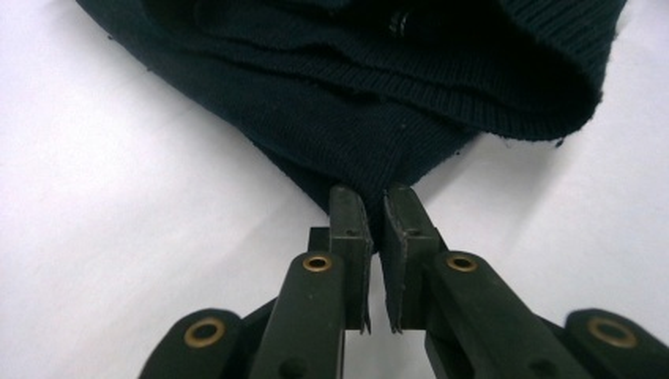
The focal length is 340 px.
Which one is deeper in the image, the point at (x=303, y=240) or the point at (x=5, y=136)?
the point at (x=5, y=136)
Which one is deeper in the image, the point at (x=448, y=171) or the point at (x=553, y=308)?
the point at (x=448, y=171)
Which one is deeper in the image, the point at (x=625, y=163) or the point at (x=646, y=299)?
the point at (x=625, y=163)
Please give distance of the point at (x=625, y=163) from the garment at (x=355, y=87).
approx. 0.114 m
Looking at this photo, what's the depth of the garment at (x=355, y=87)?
approx. 0.120 m
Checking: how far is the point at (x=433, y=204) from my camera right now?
approx. 0.127 m
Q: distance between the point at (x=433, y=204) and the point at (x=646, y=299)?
approx. 0.073 m
